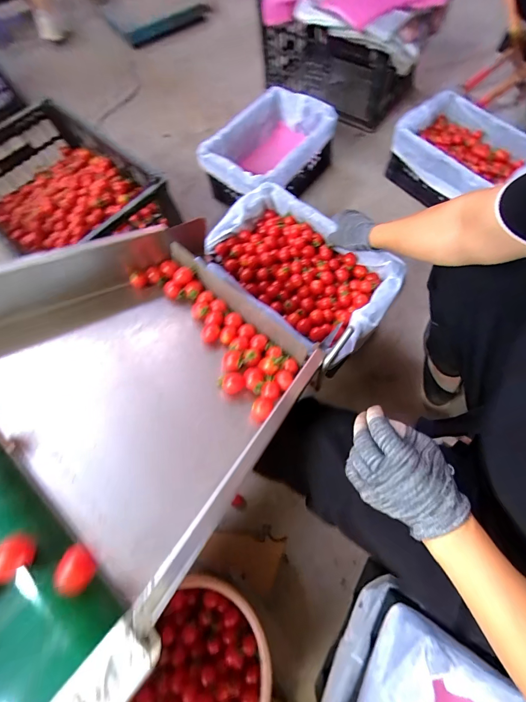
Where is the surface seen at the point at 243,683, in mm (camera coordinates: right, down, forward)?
(-28, 534, 570)

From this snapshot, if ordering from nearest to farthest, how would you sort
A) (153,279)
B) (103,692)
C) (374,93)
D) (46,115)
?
(103,692)
(153,279)
(46,115)
(374,93)

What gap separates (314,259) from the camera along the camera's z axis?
0.662 meters

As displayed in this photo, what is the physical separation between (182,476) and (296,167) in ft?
2.920

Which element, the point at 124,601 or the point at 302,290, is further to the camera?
the point at 302,290

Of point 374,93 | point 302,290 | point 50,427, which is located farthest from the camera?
point 374,93

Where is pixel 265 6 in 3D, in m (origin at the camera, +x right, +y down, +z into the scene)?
(0.010, -1.064, 0.933)

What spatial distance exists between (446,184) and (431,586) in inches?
35.59

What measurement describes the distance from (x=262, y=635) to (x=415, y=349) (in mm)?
695

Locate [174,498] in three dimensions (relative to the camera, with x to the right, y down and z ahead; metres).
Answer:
(-0.098, 0.164, 0.387)

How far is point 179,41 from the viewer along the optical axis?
1403 mm

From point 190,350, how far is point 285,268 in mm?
268

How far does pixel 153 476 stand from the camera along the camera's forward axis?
396mm

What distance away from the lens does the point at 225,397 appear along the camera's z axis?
46.0cm

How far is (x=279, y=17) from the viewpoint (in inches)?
38.63

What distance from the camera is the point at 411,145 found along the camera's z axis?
858mm

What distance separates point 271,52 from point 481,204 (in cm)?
118.7

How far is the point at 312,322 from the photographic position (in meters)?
0.603

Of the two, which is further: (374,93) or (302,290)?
(374,93)

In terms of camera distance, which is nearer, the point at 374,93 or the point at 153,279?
the point at 153,279

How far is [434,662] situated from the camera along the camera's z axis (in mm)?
355

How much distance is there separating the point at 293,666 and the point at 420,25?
1582 mm

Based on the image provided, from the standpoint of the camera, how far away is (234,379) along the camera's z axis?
1.476ft
